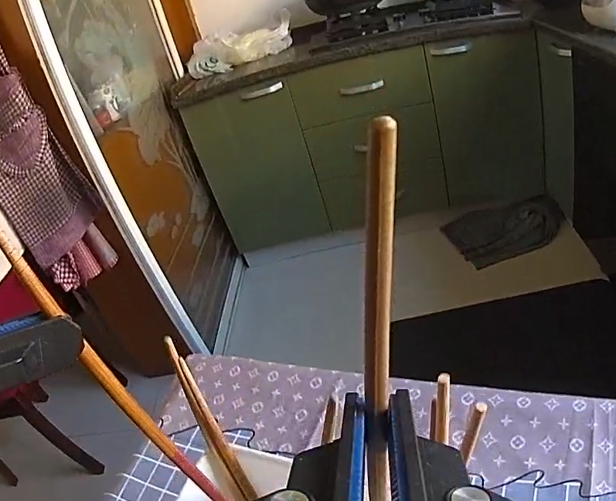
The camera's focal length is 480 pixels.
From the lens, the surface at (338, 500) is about 8.0 centimeters away.
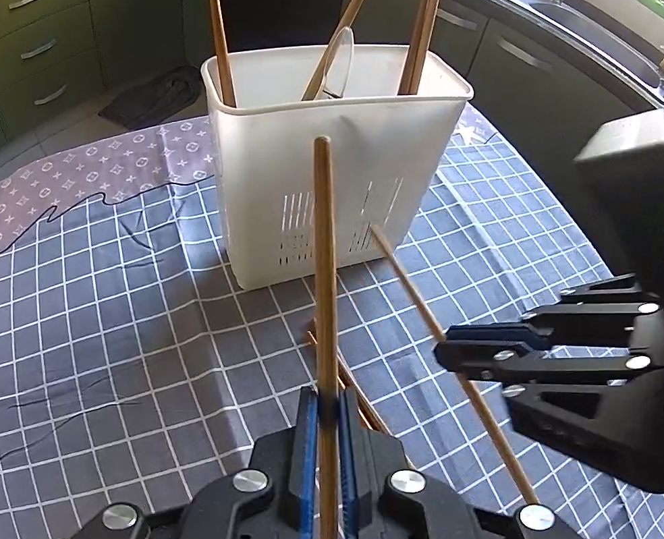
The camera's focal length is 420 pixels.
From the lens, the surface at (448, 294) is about 32.8 centimeters away.
